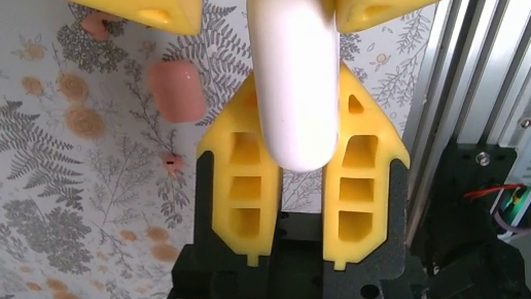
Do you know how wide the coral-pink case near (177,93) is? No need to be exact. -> Just about 5cm.
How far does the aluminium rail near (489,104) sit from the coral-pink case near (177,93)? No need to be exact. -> roughly 29cm
